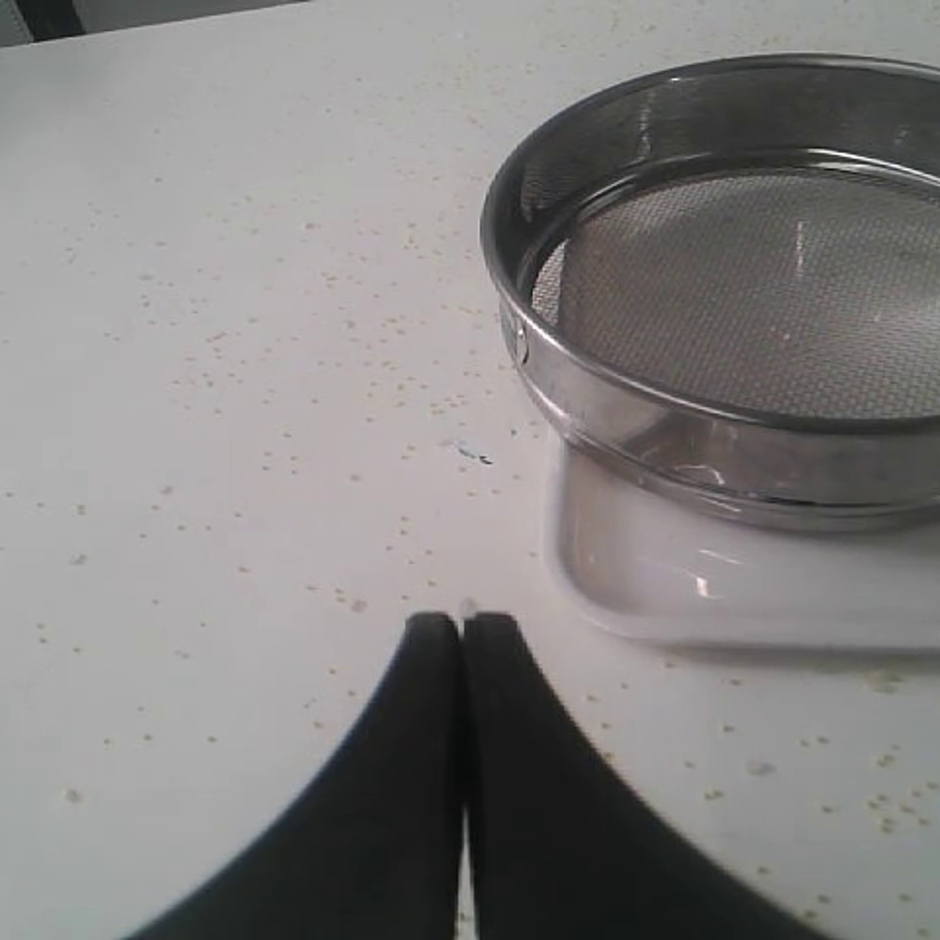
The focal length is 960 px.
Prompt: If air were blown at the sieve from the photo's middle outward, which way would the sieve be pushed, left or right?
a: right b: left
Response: a

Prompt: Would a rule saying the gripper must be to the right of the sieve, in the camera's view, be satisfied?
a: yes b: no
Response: b

